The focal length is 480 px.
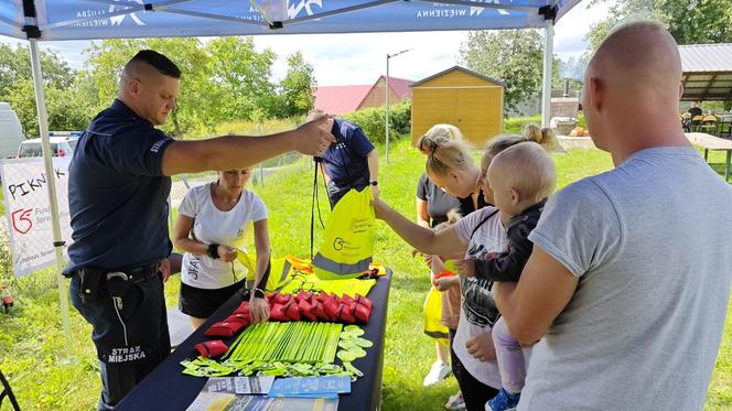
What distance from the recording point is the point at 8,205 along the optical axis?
3.51 meters

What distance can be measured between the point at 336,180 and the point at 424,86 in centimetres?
1489

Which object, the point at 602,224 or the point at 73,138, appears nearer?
the point at 602,224

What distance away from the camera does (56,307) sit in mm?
4789

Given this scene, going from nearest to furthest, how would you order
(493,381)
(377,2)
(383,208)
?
(493,381), (383,208), (377,2)

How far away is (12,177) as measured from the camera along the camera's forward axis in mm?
3438

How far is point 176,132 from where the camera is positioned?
20.0 metres

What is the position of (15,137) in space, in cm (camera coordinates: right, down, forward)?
(-1357, -265, 1852)

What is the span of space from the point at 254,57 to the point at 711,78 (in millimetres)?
22214

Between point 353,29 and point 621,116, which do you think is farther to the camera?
point 353,29

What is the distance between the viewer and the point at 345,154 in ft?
12.7

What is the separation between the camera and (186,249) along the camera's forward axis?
104 inches

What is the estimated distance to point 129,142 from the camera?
1.68m

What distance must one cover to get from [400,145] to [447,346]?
53.1ft

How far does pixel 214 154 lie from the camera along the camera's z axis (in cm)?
161

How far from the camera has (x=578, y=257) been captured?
2.81 feet

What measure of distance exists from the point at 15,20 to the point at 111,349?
7.34ft

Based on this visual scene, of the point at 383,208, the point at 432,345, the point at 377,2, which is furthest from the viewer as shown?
the point at 432,345

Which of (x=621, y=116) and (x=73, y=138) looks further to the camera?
(x=73, y=138)

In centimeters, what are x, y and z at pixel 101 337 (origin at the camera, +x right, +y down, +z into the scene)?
(-112, 56, 203)

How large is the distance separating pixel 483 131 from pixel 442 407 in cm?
1507

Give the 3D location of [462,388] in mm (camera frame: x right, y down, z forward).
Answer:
(398, 756, 1972)

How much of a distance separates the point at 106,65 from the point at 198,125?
452cm
